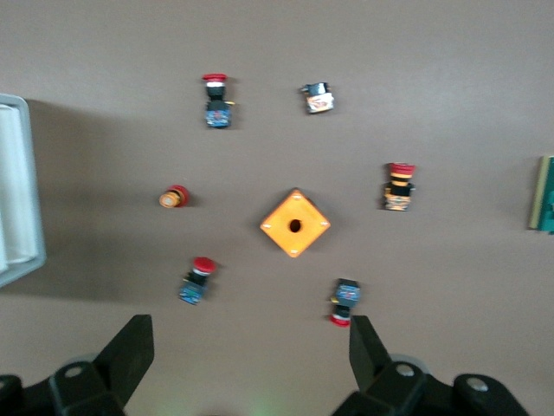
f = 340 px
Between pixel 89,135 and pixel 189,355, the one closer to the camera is pixel 89,135.
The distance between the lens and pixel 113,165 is 559 mm.
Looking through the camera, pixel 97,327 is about 627 mm away.
